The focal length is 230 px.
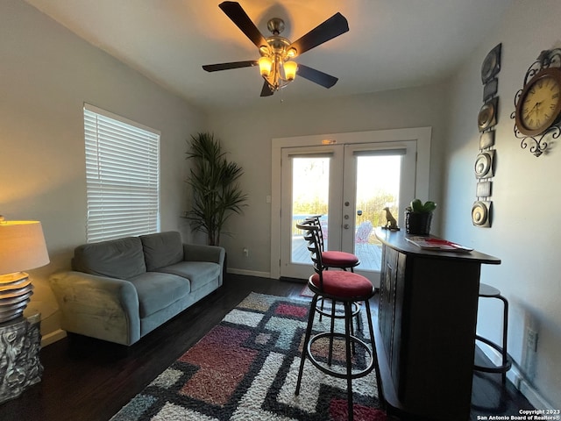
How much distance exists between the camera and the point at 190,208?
12.6 feet

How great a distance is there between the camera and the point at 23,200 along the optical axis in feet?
6.01

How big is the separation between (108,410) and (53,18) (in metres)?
2.98

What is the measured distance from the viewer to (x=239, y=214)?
12.8 feet

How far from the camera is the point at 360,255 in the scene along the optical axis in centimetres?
337

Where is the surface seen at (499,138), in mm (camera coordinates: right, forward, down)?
(1742, 1870, -576)

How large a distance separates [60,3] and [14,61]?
57cm

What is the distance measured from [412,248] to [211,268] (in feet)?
7.44

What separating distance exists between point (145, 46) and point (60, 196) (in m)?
1.63

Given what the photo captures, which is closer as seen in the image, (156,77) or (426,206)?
(426,206)

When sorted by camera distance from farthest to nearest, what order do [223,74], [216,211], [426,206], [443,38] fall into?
[216,211] > [223,74] > [443,38] > [426,206]

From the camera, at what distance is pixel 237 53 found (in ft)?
7.80

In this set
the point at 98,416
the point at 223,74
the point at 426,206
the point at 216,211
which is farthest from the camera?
the point at 216,211

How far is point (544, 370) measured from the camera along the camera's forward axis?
1.37 meters

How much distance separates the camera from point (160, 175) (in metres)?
3.23

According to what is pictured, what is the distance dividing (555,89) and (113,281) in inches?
124

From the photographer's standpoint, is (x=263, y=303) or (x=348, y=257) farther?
(x=263, y=303)

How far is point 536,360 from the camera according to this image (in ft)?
4.68

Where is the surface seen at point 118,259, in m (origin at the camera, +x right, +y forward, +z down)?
(-1.61, 2.34, 0.48)

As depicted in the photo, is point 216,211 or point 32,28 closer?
point 32,28

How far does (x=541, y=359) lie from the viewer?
1396 mm

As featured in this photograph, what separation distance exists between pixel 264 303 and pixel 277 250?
1.05m

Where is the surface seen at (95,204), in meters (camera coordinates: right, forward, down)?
(-1.91, 2.41, -0.06)
